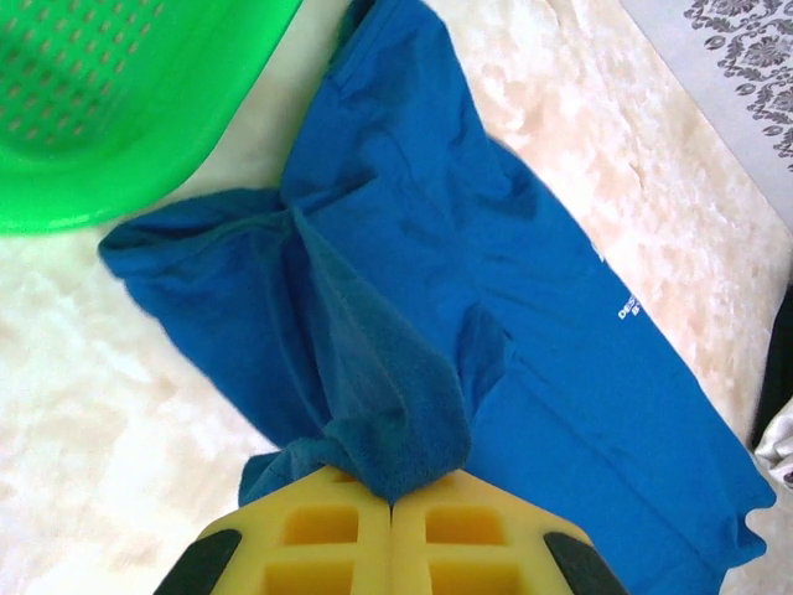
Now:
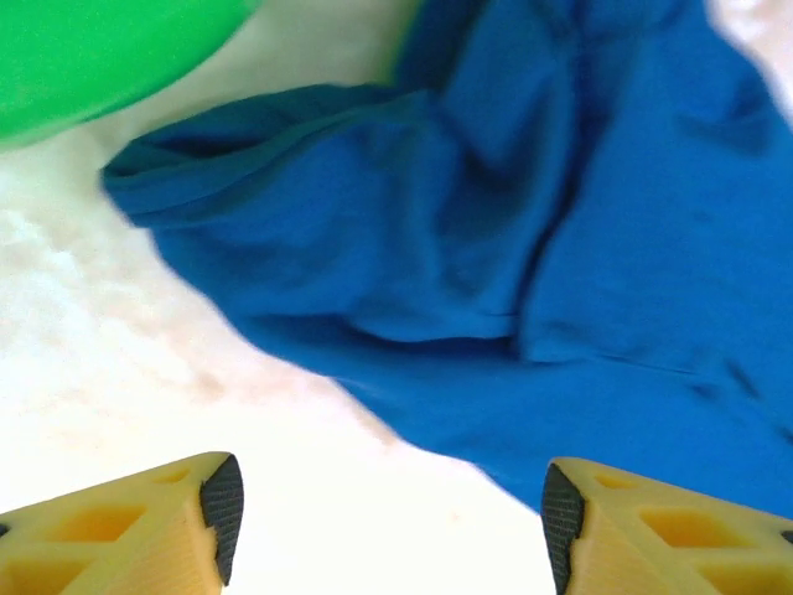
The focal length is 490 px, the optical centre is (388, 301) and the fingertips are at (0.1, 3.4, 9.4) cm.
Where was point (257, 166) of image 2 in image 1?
[195, 251]
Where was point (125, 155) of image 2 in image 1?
[114, 234]
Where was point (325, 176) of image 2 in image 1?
[231, 259]
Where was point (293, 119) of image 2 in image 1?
[222, 211]
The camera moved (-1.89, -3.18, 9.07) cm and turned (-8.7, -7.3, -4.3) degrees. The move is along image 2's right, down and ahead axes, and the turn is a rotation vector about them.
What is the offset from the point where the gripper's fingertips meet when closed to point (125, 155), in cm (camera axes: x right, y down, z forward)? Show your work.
Match in image 1: (114, 234)
Lens distortion: small
Corrected for the turn = (114, 234) rotated by (8.7, 7.3, 4.3) degrees = (191, 145)
Shift in x = 191 - 125 = 66 px
Pixels from centre = 191 - 388 = -197 px
Depth = (focal length · move right - pixels from centre · move ahead) / shift = (490 · (-1.89) - (-197) · 9.07) / 66 = (-926.1 - (-1786.79)) / 66 = 860.69 / 66 = 13.0 cm
Right of the camera = (x - centre x) · depth / focal length = (125 - 388) · 13.0 / 490 = -7.0 cm
Down from the camera = (y - centre y) · depth / focal length = (155 - 301) · 13.0 / 490 = -3.9 cm
From the fingertips = (right, down, depth) - fingertips = (-7.0, -3.9, 13.0) - (0.1, 3.4, 9.4) = (-7.1, -7.3, 3.6) cm
Would the fingertips close on that exact spot? no
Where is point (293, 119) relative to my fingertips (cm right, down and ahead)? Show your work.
Match in image 1: (222, 211)
Lens distortion: small
Corrected for the turn = (222, 211) rotated by (8.7, 7.3, 4.3) degrees = (294, 126)
Shift in y = 126 - 119 = 7 px, too small to triangulate
Estimated depth ≈ 14.3 cm
Right of the camera = (x - centre x) · depth / focal length = (293 - 388) · 14.3 / 490 = -2.8 cm
Down from the camera = (y - centre y) · depth / focal length = (119 - 301) · 14.3 / 490 = -5.3 cm
From the fingertips = (right, down, depth) - fingertips = (-2.8, -5.3, 14.3) - (0.1, 3.4, 9.4) = (-2.9, -8.7, 4.9) cm
Would the fingertips close on that exact spot? no
